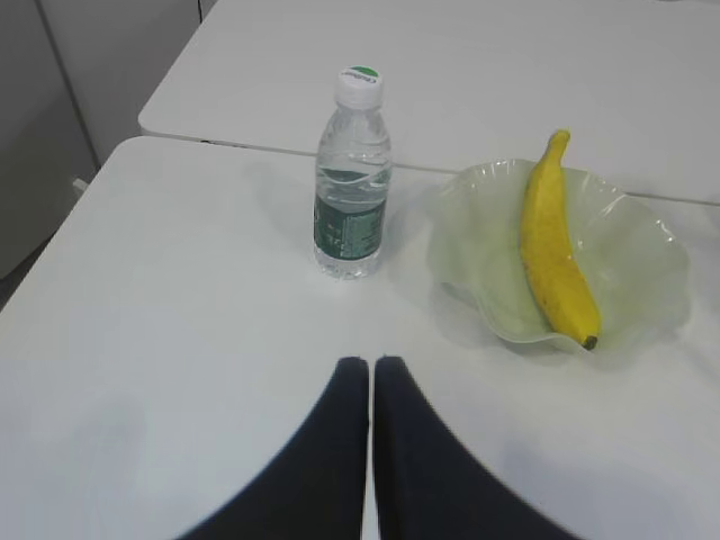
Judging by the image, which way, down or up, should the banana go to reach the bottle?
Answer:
up
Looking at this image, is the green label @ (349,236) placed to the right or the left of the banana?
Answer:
left
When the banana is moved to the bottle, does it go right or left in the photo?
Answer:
left
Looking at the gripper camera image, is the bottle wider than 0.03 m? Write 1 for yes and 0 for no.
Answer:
1
